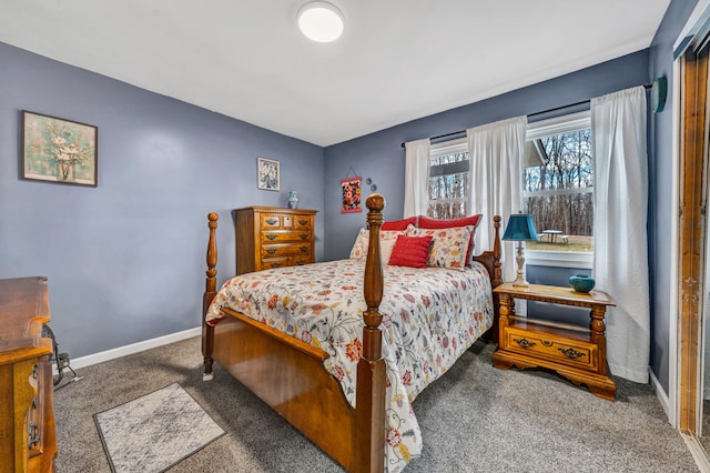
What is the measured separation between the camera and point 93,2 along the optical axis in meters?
1.69

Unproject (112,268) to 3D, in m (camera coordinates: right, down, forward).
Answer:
(-2.13, 0.28, 2.49)

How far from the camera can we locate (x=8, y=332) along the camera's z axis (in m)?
0.68

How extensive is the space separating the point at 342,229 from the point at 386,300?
2.95m

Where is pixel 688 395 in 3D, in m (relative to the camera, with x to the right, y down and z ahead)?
(1.74, 0.83, 1.48)

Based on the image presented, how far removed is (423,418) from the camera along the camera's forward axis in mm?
1638

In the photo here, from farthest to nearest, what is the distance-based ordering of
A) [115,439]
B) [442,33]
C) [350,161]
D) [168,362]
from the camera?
[350,161], [168,362], [442,33], [115,439]

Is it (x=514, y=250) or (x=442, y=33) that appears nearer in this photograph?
(x=442, y=33)

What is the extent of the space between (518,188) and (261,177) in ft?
9.59

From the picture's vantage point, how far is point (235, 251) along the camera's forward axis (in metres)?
3.43

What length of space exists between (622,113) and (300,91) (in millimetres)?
2670

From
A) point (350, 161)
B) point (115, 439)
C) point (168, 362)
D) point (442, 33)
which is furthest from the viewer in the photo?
point (350, 161)

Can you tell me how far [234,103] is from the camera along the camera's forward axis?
9.88ft

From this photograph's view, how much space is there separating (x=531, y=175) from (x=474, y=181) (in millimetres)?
524

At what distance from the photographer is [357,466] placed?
1.10 m

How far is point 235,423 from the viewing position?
162 centimetres

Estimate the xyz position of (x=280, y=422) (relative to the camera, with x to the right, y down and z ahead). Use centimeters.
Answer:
(-43, 106, 162)

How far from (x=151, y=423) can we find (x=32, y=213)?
1849 mm

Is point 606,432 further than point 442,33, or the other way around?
point 442,33

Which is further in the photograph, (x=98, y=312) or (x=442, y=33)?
(x=98, y=312)

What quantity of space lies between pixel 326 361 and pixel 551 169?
2.71m

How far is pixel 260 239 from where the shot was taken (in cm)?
318

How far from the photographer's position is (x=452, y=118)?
3172mm
